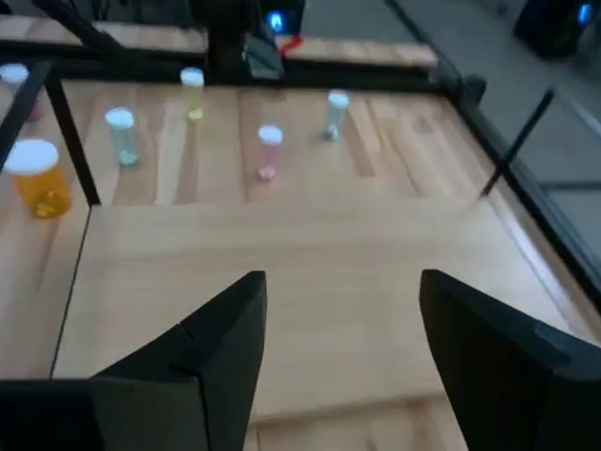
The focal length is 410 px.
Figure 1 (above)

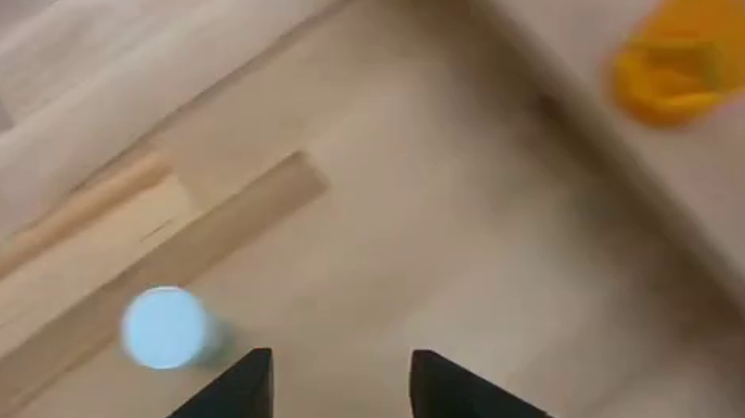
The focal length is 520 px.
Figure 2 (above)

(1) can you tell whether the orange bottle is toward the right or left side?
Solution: right
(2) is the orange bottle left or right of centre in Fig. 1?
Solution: left
